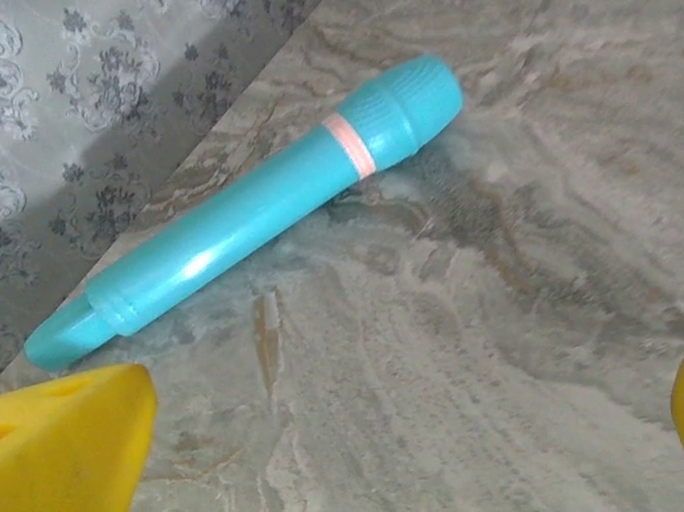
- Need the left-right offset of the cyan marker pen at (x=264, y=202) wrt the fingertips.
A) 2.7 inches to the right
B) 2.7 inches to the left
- B
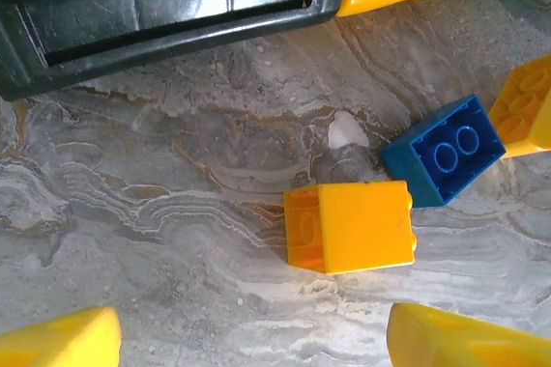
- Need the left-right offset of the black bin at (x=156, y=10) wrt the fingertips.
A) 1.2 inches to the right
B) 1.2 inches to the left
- B
